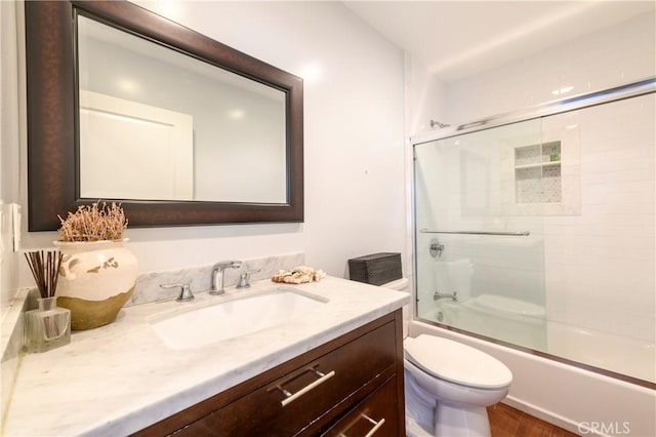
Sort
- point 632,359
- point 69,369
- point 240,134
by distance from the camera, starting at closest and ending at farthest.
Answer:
point 69,369 < point 240,134 < point 632,359

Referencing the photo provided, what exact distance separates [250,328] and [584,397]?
1.68m

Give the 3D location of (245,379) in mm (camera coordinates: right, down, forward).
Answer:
(-159, 309, 544)

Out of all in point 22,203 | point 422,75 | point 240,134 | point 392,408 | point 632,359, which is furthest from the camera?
point 422,75

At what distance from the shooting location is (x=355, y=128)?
1.68m

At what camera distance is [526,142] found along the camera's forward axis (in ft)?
6.42

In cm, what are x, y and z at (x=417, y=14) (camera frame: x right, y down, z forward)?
(54, -123, 171)

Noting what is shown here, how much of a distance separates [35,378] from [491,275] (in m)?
2.44

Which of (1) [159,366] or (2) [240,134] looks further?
(2) [240,134]

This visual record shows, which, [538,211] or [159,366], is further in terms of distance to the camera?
[538,211]

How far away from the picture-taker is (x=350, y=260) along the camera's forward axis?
1.53 m

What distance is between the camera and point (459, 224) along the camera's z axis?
7.33 ft

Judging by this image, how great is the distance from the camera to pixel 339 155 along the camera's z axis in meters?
1.58

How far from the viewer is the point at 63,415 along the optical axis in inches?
15.2

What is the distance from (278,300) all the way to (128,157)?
0.70 m

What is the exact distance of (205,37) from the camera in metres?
1.05

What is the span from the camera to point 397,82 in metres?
2.03

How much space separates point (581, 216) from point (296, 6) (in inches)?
90.9

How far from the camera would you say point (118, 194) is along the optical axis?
0.87m

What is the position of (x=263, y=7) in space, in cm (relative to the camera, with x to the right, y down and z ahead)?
(-28, -93, 124)

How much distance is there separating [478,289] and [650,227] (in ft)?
3.57

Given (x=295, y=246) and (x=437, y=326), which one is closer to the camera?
(x=295, y=246)

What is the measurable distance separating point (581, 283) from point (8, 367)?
110 inches
